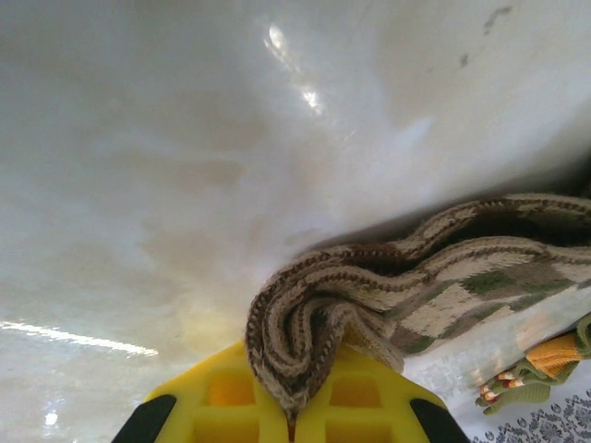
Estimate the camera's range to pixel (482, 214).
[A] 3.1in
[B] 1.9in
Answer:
A
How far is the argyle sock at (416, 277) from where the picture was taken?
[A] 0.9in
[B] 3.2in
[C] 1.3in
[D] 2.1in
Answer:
B
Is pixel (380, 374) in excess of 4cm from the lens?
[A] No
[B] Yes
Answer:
B
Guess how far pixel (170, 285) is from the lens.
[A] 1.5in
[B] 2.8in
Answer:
B
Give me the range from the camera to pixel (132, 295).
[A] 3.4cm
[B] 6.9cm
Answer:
B
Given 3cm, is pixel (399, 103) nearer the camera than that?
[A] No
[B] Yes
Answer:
A
